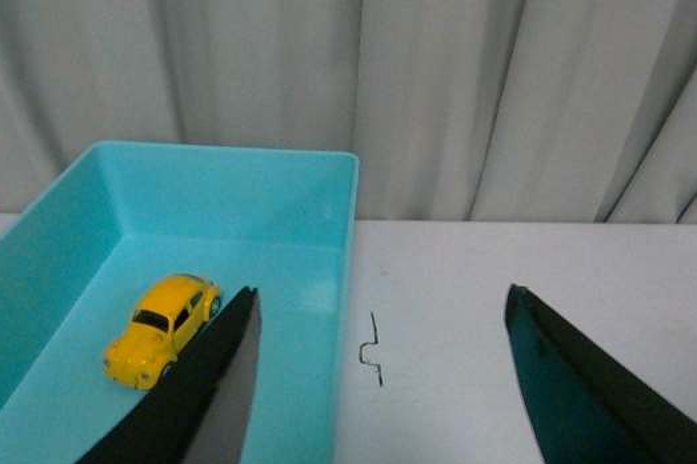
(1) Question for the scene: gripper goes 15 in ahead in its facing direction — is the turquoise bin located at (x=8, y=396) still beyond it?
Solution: nope
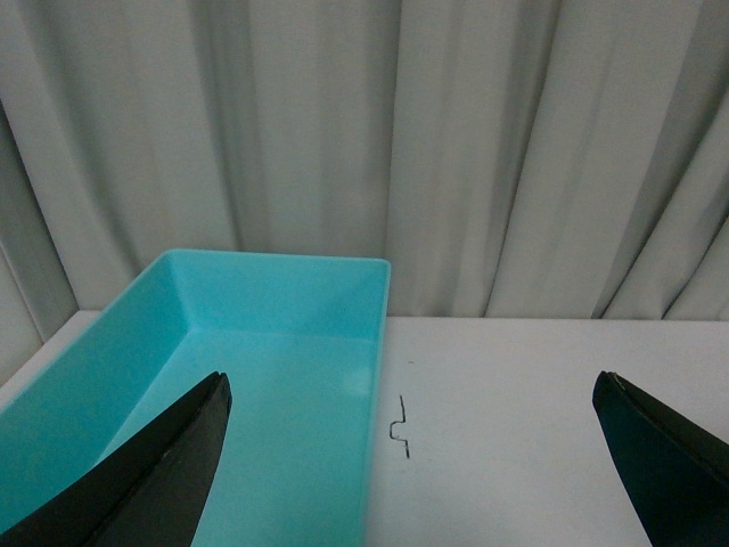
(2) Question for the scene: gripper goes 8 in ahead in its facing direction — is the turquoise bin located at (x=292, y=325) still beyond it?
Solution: yep
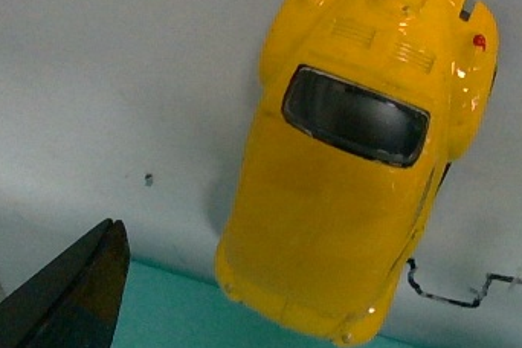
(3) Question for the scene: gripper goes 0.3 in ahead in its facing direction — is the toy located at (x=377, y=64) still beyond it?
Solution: yep
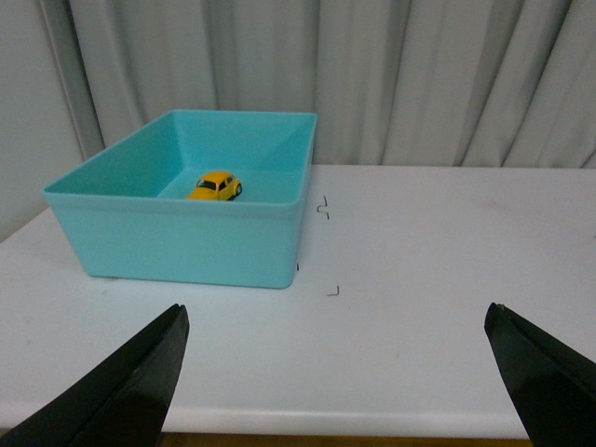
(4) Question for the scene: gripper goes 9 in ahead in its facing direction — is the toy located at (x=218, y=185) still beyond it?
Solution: yep
